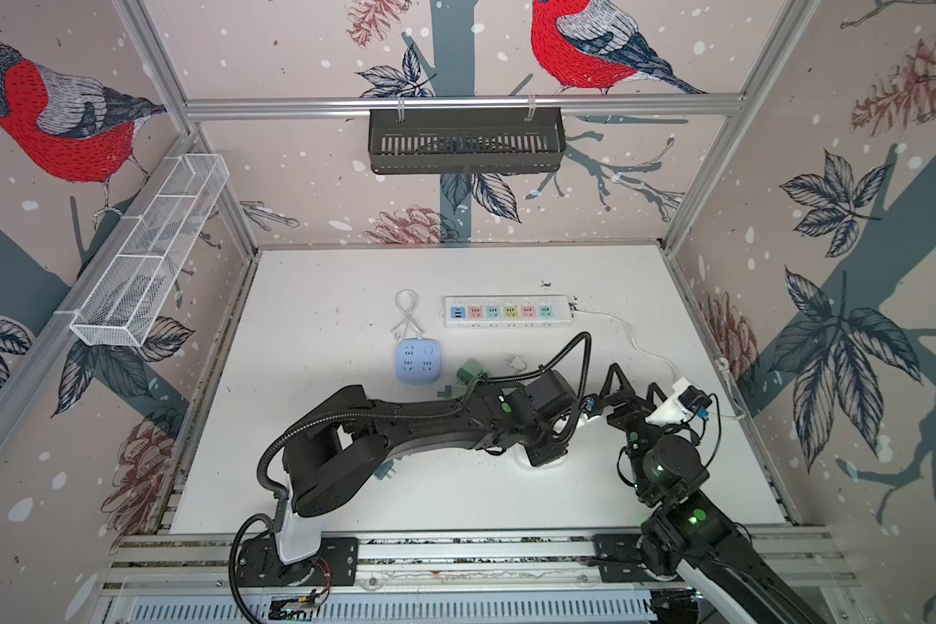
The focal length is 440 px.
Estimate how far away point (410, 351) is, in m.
0.980
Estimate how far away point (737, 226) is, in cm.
97.5
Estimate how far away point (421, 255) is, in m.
1.269
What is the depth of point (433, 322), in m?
1.055
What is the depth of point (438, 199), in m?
1.158
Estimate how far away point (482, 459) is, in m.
0.867
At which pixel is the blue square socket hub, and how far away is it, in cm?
(418, 359), 98.2 cm
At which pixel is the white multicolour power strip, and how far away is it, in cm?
(459, 311), 105.4 cm
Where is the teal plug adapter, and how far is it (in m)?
(381, 472), 0.828 m
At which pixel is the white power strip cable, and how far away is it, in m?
(644, 352), 1.010 m
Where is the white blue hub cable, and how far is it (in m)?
(406, 299), 1.113 m
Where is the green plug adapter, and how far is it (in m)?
(472, 368), 0.984 m
